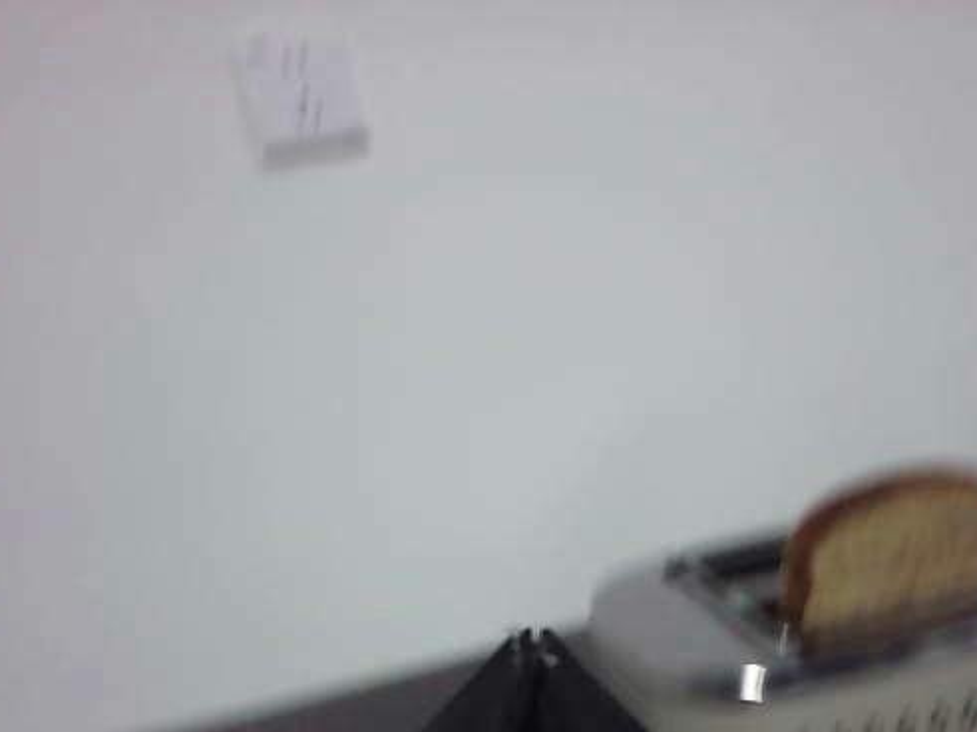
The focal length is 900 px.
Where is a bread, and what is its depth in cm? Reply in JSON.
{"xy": [908, 542], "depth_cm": 35.2}
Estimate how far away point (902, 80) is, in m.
0.80
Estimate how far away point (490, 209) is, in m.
0.77
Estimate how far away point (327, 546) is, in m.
0.80
